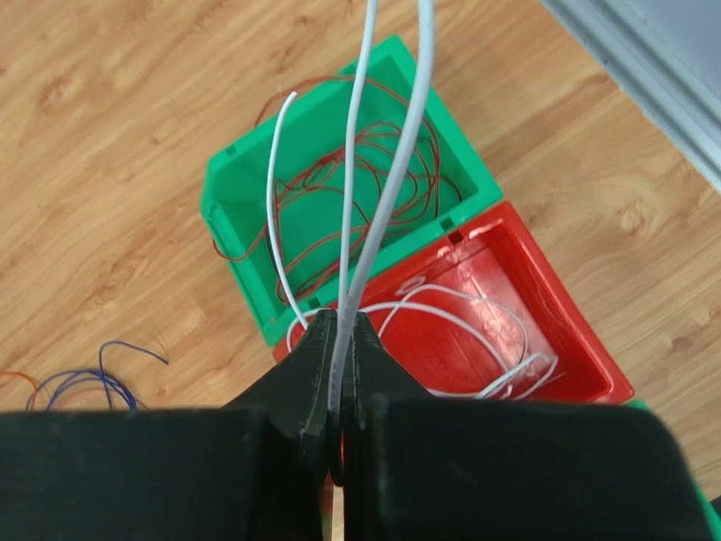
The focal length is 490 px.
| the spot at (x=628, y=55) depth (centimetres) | 36.3 |
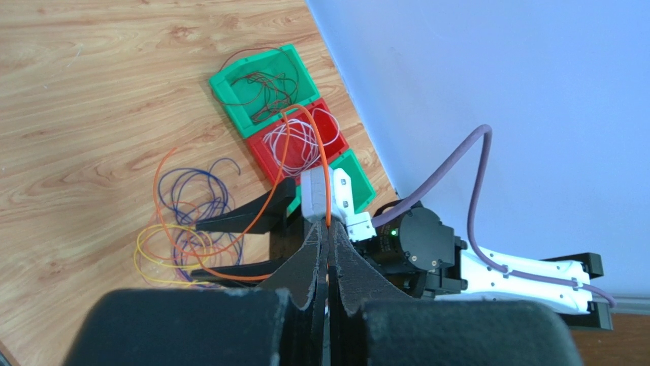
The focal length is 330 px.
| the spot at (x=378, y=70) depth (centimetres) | 85.1 |
